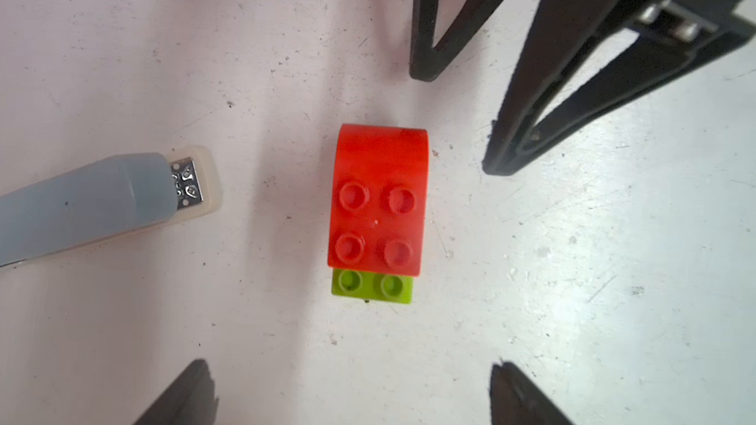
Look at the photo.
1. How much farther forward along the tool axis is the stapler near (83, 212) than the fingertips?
89 millimetres
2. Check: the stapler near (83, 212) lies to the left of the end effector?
yes
